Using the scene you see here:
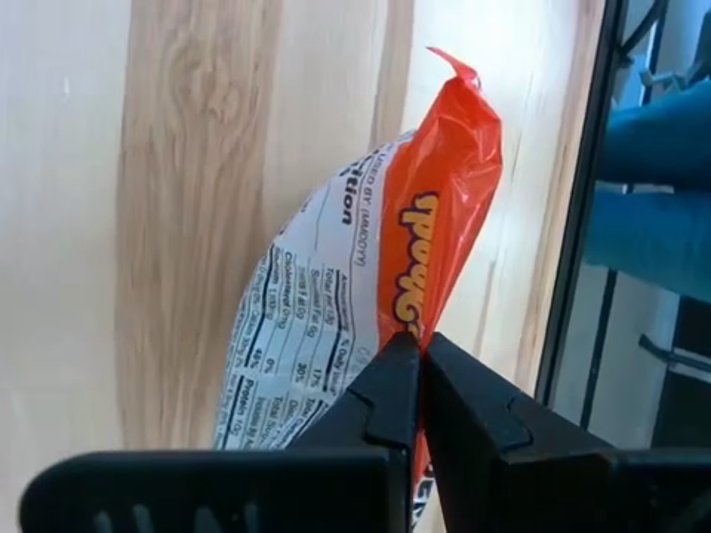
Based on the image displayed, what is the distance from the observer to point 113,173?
0.479ft

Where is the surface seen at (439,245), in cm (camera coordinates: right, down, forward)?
(1.7, -0.4, 9.6)

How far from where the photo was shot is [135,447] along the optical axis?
0.16m

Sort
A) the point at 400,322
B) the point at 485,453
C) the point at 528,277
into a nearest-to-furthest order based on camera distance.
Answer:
the point at 485,453, the point at 400,322, the point at 528,277

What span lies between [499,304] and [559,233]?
61mm

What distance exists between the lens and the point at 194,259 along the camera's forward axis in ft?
0.54

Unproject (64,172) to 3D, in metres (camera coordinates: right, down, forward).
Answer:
(-0.083, -0.027, 0.139)

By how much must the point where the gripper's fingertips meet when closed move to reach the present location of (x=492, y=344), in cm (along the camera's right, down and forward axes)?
(6.1, 2.2, 15.0)

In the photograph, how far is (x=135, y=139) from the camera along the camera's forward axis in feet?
0.48

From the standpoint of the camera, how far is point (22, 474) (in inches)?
5.75

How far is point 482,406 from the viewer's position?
0.07m

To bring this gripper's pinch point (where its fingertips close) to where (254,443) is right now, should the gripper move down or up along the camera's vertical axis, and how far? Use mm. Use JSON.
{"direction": "down", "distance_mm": 23}

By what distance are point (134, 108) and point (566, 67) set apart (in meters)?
0.22

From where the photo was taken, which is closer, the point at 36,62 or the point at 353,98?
the point at 36,62

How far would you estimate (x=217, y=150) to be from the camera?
162 millimetres

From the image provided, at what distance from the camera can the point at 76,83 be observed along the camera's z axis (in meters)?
0.14

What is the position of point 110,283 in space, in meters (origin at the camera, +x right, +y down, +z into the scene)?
(-0.076, 0.005, 0.151)

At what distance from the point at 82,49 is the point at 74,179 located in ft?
0.12

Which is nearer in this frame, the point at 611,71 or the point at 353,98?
the point at 353,98

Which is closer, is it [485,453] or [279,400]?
[485,453]

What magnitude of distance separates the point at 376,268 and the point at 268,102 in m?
0.09

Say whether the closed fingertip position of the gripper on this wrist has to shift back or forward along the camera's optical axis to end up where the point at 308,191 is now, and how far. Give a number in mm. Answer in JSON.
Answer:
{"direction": "forward", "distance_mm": 74}

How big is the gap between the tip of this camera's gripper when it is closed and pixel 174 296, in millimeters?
92

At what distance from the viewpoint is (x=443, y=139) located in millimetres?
95

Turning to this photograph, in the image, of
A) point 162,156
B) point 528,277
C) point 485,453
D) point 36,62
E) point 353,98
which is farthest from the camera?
point 528,277

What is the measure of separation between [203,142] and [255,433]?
0.09 metres

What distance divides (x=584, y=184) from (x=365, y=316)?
23.2 cm
